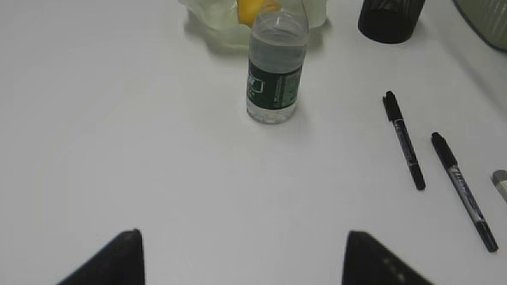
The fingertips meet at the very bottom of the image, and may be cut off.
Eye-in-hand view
In the wrist camera's image, what's the vertical gap between the bottle at pixel (279,35) and the gripper's pointing direction? I need it in cm. 3.2 cm up.
Please find the distance between the pen at pixel (449,161) and the gripper's fingertips. I need it in cm. ~40.1 cm.
Please say if the bottle at pixel (279,35) is on the left or right of the tool. Right.
